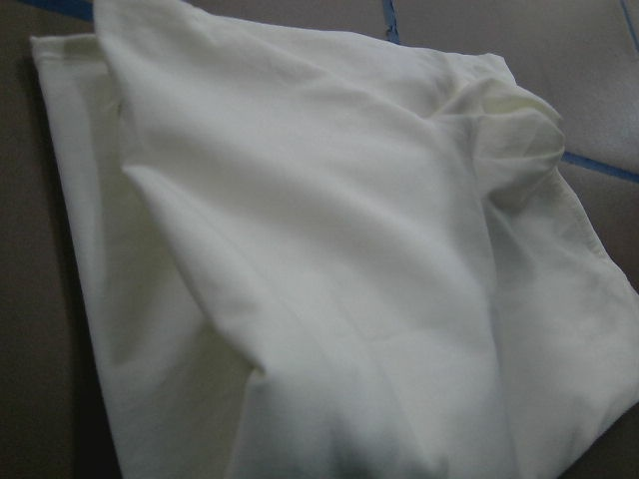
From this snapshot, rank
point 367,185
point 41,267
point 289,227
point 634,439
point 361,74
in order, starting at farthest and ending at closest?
point 634,439 > point 361,74 > point 367,185 > point 289,227 > point 41,267

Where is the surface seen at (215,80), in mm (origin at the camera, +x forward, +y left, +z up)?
(204, 46, 71)

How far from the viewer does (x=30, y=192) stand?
6.64 inches

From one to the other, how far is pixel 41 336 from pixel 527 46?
423mm

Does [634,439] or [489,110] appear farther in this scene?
[634,439]

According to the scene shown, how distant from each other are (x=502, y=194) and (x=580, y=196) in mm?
126

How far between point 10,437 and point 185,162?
109mm

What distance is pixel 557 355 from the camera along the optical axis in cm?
28.2

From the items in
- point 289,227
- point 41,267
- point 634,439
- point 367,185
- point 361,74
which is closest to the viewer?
point 41,267

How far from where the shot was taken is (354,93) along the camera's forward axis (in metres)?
0.239

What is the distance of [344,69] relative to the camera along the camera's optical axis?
0.814 feet

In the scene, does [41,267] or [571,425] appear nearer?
[41,267]

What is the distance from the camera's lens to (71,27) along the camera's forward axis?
0.637ft

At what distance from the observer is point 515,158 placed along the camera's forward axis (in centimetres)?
27.8

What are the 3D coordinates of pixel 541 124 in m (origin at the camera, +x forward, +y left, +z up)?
(0.273, -0.130, 0.069)

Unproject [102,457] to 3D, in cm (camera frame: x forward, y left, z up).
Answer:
(15.4, 7.3, -7.2)

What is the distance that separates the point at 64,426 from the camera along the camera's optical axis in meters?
0.152

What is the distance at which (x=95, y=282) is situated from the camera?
0.535ft

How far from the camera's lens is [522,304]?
285 millimetres

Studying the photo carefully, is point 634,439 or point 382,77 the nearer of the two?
point 382,77

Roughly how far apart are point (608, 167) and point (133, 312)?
0.415 m

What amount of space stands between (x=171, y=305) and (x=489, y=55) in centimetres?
29.1

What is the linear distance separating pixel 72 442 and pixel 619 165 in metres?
0.467
